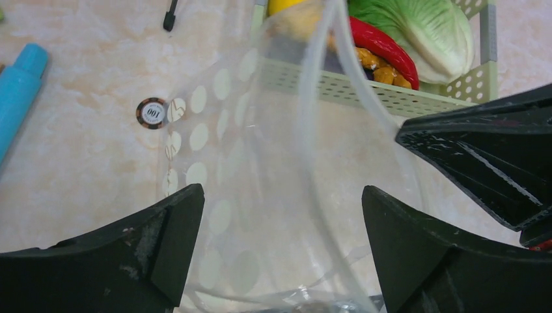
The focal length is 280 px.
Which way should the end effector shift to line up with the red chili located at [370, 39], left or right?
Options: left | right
right
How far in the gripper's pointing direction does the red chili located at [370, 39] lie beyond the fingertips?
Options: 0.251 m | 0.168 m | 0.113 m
0.251 m
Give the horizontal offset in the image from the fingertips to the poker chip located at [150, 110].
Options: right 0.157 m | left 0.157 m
left 0.157 m
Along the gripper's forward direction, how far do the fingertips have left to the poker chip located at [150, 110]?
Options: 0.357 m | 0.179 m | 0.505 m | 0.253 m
0.179 m
